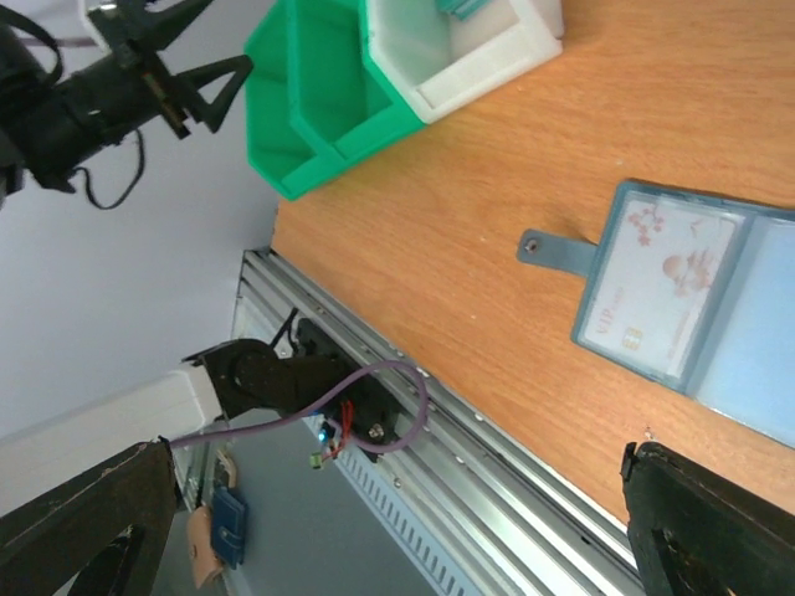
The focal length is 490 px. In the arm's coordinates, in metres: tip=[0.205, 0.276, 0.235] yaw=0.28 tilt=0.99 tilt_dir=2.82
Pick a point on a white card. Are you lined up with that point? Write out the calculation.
White card: pixel (668, 248)
Where the gripper would land if it went straight down: (756, 378)
Offset right in the image ≈ -0.038 m
Offset up in the image ≈ 0.065 m
Image right, in the arm's axes = (cos(yaw), sin(yaw)) = (cos(0.28), sin(0.28)) = (0.961, 0.276)
Image up, in the arm's axes = (-sin(yaw), cos(yaw)) = (-0.276, 0.961)
Move = offset right * image right + offset up * image up = -0.038 * (0.961, 0.276) + 0.065 * (-0.276, 0.961) = (-0.054, 0.052) m
Target = tip + move = (0.205, 0.276) + (-0.054, 0.052) = (0.151, 0.328) m
Length of the move = sqrt((-0.054)^2 + 0.052^2) = 0.075 m
Lined up (within 0.02 m)? 0.075 >= 0.02, so no
